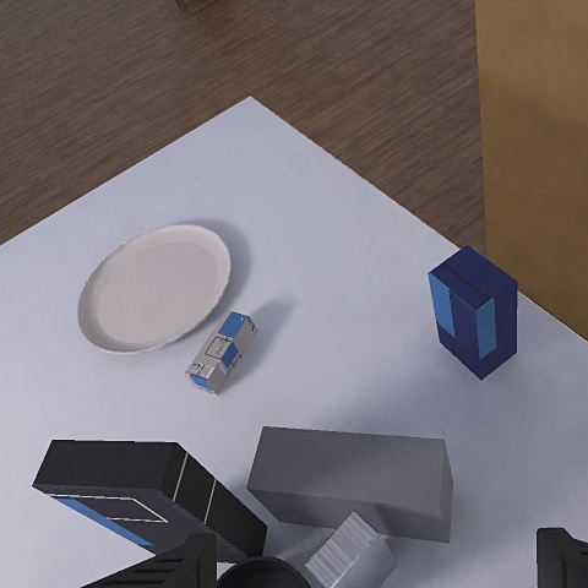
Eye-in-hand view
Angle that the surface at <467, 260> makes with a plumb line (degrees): 90
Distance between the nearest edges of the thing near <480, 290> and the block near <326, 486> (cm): 6.6
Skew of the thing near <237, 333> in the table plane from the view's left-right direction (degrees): 61
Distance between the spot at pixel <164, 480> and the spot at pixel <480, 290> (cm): 18.4
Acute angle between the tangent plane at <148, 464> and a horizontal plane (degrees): 0
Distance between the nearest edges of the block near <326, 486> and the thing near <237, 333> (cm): 7.9
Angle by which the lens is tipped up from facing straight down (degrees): 42
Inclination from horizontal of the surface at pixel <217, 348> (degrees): 0
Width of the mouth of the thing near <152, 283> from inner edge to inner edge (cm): 13.1
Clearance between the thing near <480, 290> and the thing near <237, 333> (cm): 13.4
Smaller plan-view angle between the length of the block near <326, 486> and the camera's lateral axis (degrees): 13
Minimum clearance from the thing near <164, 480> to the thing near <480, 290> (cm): 15.5
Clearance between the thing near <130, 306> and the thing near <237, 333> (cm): 2.1
